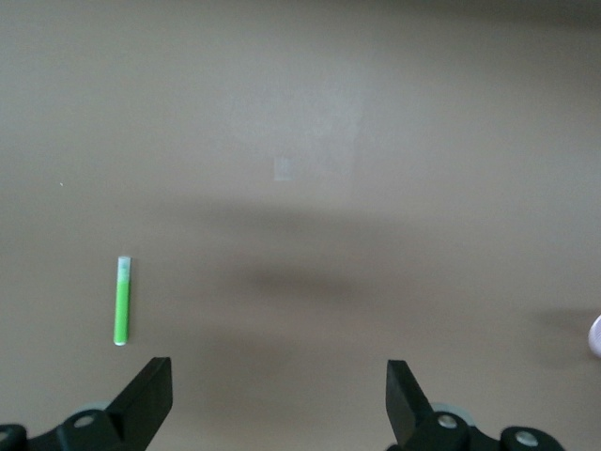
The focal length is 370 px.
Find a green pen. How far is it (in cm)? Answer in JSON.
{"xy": [120, 301], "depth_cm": 51.8}
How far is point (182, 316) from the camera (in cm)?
52.5
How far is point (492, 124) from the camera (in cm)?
47.0
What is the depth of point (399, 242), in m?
0.500
